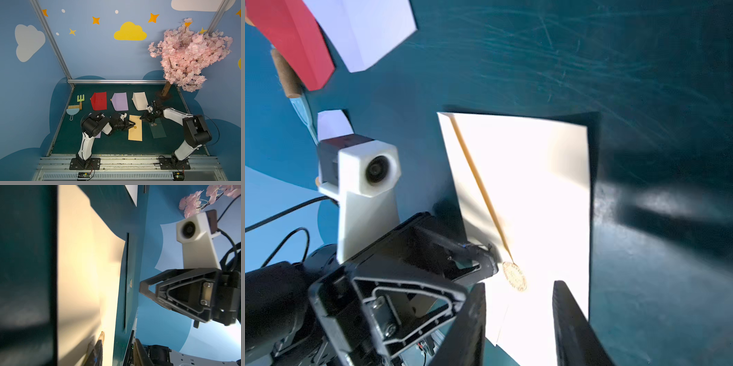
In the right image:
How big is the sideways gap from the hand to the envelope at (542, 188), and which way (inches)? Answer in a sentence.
The arm's lateral step to align the jaws with the envelope at (542, 188) is 0.5 in right.

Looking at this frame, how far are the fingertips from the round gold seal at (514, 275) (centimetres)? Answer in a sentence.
The straight-line distance between the gripper tips and the round gold seal at (514, 275) is 8.3 cm.

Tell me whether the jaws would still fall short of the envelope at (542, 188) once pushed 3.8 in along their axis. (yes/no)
No

